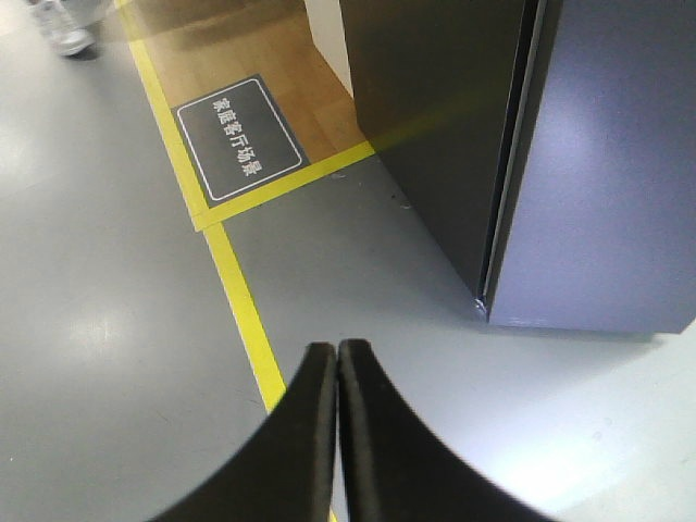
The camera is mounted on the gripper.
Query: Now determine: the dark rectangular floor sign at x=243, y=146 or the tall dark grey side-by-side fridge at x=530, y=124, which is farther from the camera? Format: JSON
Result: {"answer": "dark rectangular floor sign"}
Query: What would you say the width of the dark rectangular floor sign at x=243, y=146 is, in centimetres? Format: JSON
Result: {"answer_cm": 28.7}
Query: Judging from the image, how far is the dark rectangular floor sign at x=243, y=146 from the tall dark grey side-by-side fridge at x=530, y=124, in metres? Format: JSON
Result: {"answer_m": 1.018}
